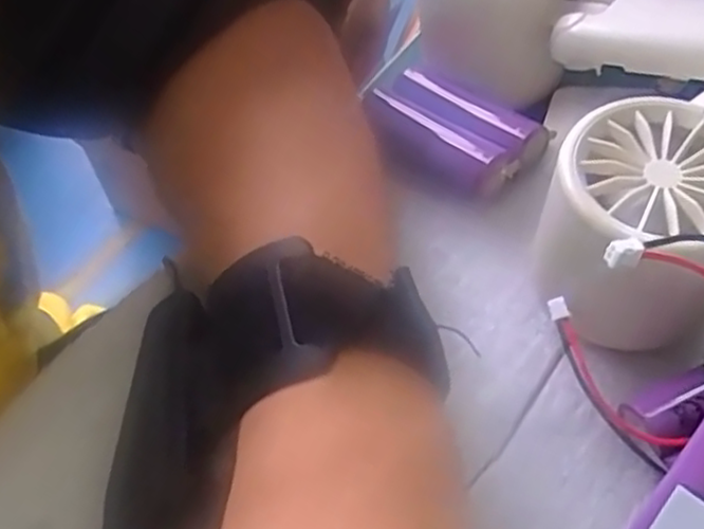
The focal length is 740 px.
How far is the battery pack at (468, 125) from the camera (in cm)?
27.6
